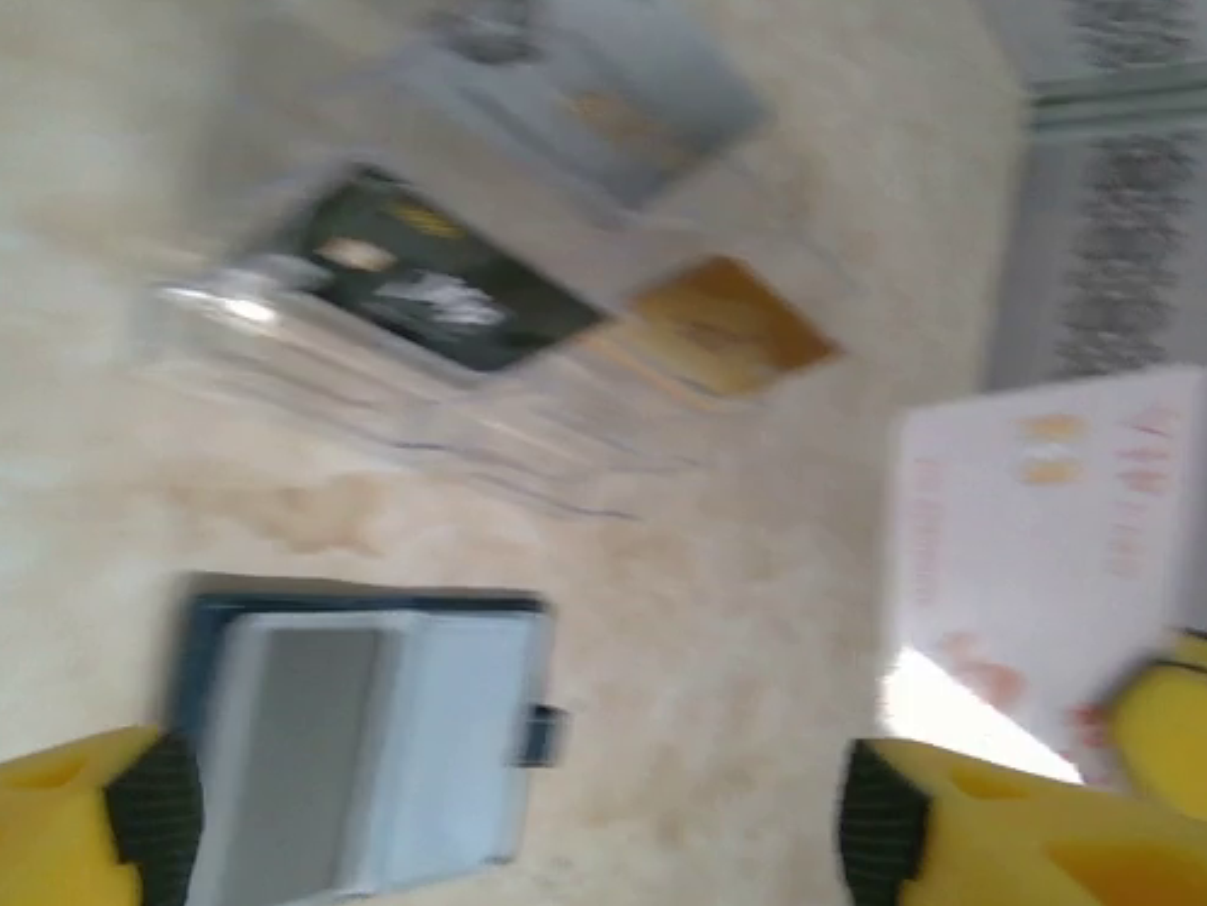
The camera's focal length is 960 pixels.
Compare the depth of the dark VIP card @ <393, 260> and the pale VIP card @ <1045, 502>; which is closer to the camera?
The pale VIP card, it seems.
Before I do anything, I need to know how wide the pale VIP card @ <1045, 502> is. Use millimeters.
My estimate is 49 mm.
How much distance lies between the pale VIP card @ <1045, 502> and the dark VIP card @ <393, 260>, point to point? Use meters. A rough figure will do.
Close to 0.15 m.
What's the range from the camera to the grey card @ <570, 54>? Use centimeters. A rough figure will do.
Close to 22 cm.
